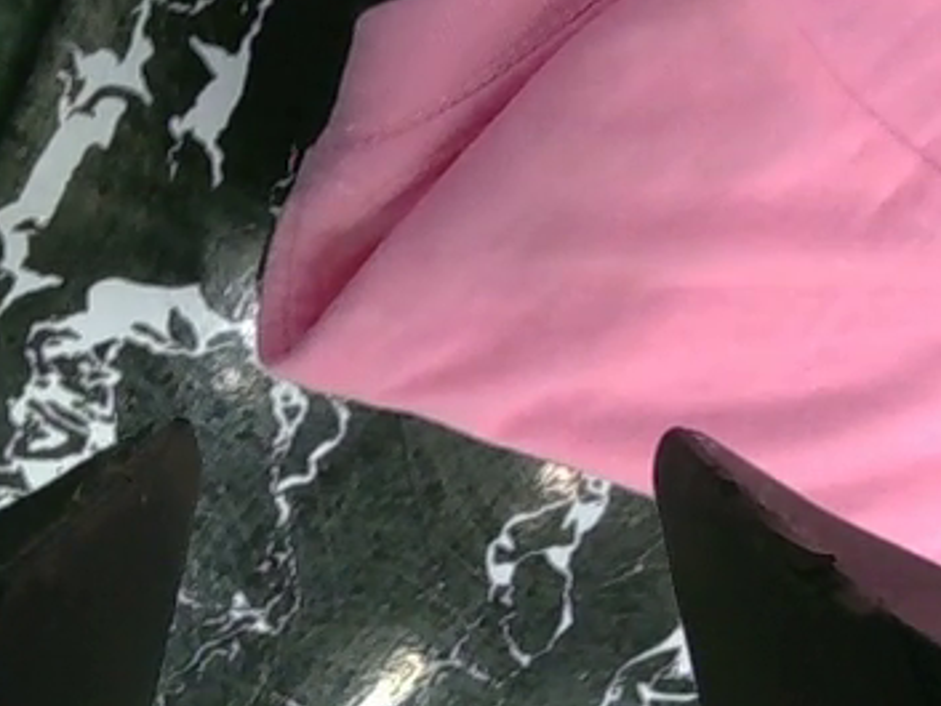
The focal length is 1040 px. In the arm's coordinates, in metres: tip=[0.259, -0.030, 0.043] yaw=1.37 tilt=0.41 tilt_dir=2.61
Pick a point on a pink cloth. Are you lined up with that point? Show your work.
Pink cloth: pixel (846, 147)
Spot straight below the gripper: (403, 355)
Offset right in the picture ~ 0.072 m
Offset up in the picture ~ 0.034 m
Picture right, in the arm's axes = (cos(yaw), sin(yaw)) = (cos(1.37), sin(1.37)) = (0.199, 0.980)
Picture up, in the arm's axes = (-sin(yaw), cos(yaw)) = (-0.980, 0.199)
Move = offset right * picture right + offset up * picture up = 0.072 * (0.199, 0.980) + 0.034 * (-0.980, 0.199) = (-0.019, 0.077) m
New position = tip + move = (0.259, -0.030) + (-0.019, 0.077) = (0.240, 0.047) m
Distance to move = sqrt((-0.019)**2 + 0.077**2) = 0.079 m
Lined up (within 0.02 m)? 0.079 >= 0.02, so no
